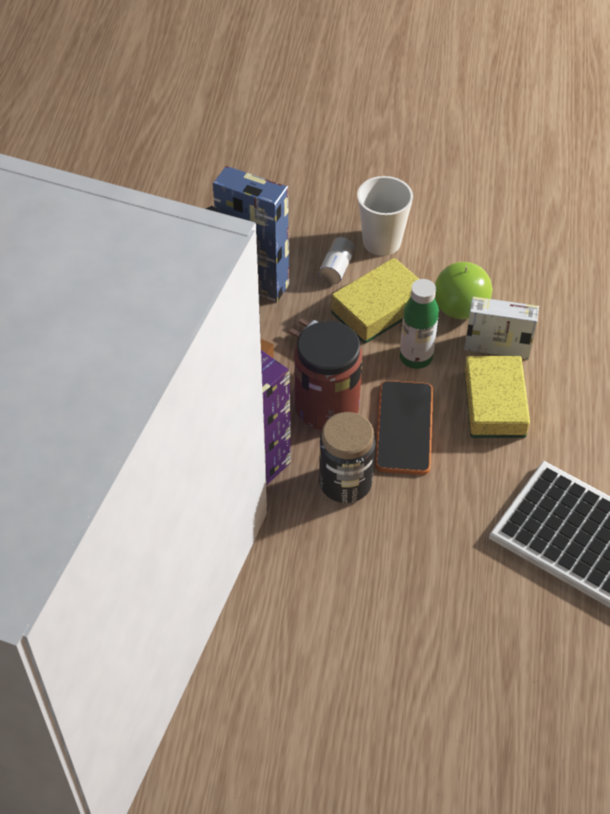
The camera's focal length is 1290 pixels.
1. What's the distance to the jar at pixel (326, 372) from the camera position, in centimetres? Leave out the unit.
154
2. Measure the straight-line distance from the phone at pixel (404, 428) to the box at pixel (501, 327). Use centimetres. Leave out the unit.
19
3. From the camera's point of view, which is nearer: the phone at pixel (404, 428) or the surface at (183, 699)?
surface at (183, 699)
